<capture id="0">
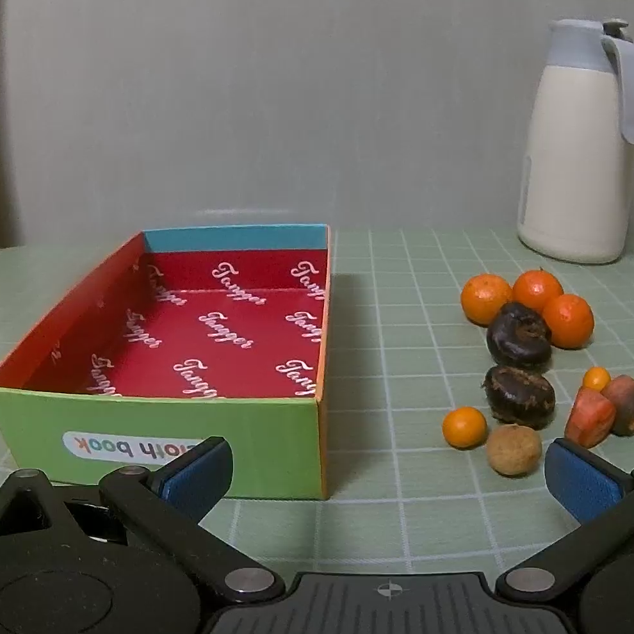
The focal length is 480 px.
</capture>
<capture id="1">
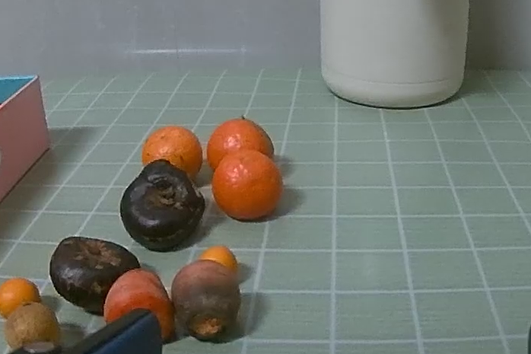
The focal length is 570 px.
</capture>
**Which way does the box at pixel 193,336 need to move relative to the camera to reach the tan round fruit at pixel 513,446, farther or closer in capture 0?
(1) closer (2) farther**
1

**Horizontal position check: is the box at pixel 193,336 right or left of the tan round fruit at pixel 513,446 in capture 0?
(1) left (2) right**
1

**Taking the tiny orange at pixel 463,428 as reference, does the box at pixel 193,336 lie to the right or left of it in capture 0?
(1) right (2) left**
2

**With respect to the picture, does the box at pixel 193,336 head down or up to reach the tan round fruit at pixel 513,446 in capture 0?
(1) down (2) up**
1

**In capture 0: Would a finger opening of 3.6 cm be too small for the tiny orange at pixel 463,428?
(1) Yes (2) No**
2

